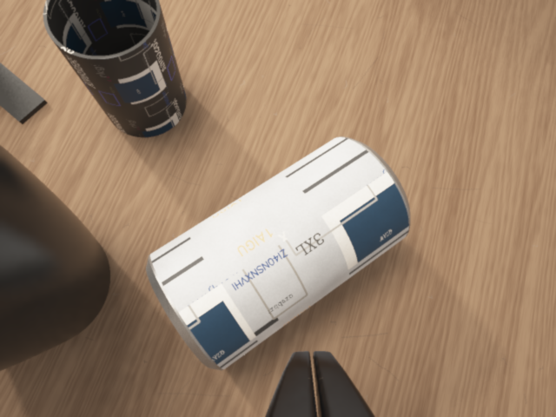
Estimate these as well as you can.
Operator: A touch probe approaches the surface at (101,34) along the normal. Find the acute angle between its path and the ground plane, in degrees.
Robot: approx. 0 deg
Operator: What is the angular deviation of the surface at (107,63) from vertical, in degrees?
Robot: approx. 0 deg
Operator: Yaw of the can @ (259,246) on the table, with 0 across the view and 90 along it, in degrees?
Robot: approx. 35 deg
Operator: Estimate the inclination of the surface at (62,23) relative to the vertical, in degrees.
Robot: approx. 0 deg
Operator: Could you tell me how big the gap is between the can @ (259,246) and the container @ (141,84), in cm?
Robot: approx. 7.4 cm
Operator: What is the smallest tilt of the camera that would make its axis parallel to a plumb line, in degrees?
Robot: approx. 16 deg
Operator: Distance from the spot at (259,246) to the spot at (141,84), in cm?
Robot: approx. 10.6 cm
